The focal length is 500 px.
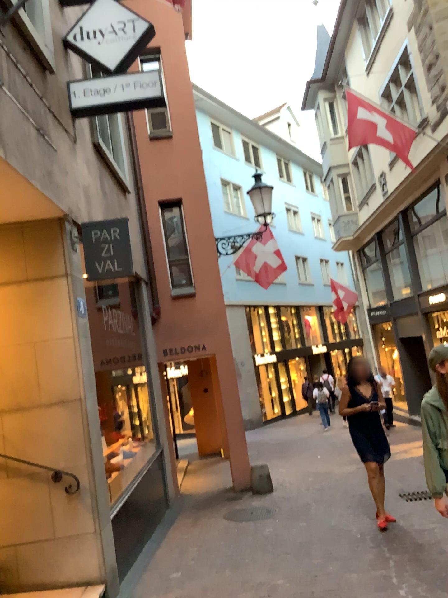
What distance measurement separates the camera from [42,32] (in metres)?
3.95

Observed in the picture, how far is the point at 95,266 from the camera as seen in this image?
423 cm

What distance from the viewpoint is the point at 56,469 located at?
152 inches

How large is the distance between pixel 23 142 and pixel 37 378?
1814 mm

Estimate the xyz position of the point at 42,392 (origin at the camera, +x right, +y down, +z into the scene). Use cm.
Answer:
(-143, 79, 395)

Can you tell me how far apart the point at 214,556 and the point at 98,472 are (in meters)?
1.56

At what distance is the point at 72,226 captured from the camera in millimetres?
4180

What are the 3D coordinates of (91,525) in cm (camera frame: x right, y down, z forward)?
(-101, 178, 382)

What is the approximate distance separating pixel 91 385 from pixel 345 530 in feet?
9.11

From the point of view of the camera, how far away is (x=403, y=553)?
408 centimetres

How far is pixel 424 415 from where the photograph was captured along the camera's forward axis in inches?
120

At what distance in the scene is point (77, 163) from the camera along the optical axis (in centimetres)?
444

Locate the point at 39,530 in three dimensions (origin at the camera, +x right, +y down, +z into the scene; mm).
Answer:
(-1391, 1802, 3795)

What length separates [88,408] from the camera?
13.0 ft

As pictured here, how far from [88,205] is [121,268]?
0.70m

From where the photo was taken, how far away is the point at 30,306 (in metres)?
4.02
